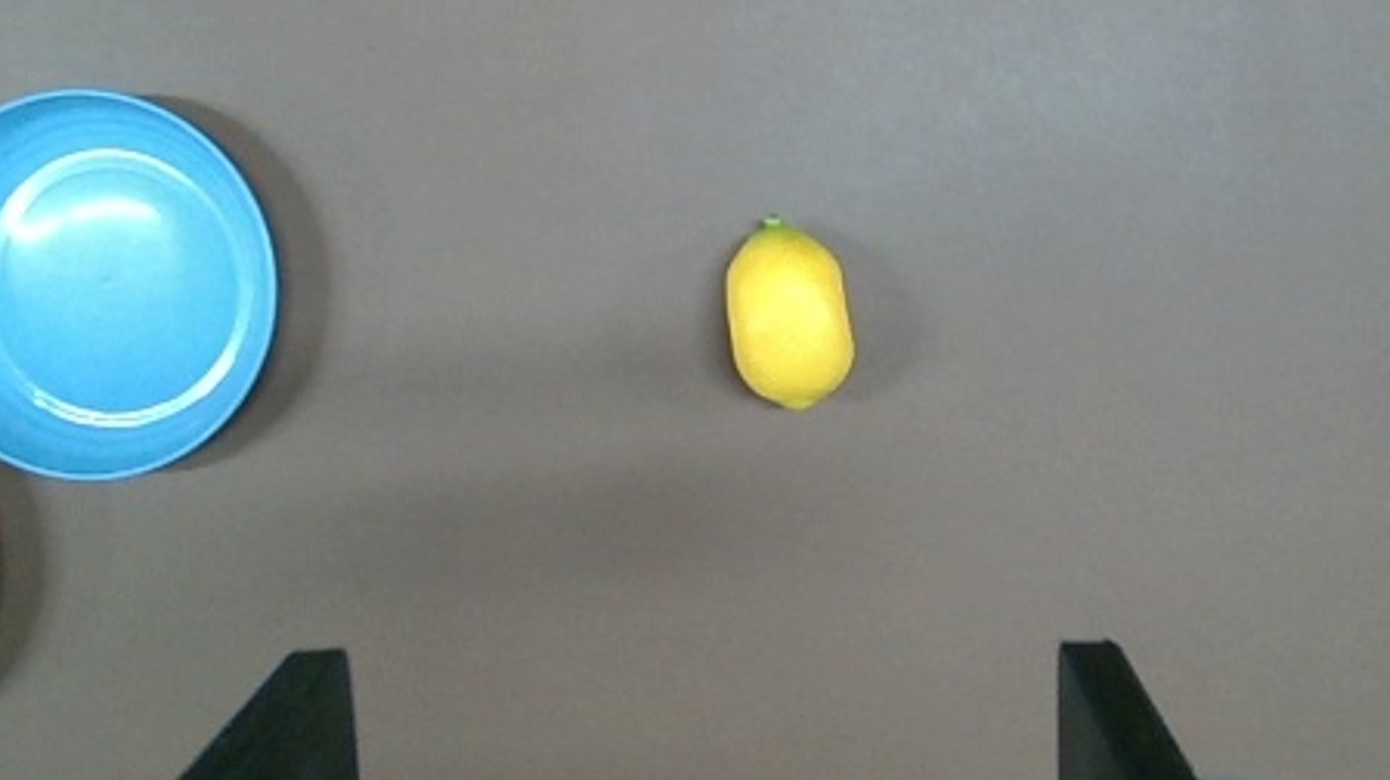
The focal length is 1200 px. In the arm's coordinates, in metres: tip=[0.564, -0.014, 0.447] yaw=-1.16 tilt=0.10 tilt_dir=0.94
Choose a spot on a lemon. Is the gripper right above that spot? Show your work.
Lemon: pixel (784, 280)
Going straight down, the gripper lands at: (801, 328)
Gap right in the picture ≈ -0.007 m
Gap up in the picture ≈ 0.023 m
Picture right, in the arm's axes = (cos(yaw), sin(yaw)) = (cos(-1.16), sin(-1.16)) = (0.399, -0.917)
Picture up, in the arm's axes = (-sin(yaw), cos(yaw)) = (0.917, 0.399)
Move = gap right × picture right + gap up × picture up = -0.007 × (0.399, -0.917) + 0.023 × (0.917, 0.399) = (0.018, 0.016) m
New position = tip + move = (0.564, -0.014) + (0.018, 0.016) = (0.582, 0.002) m
Length of the move = √(0.018² + 0.016²) = 0.024 m
Lined up (within 0.02 m)? 0.024 ≥ 0.02, so no
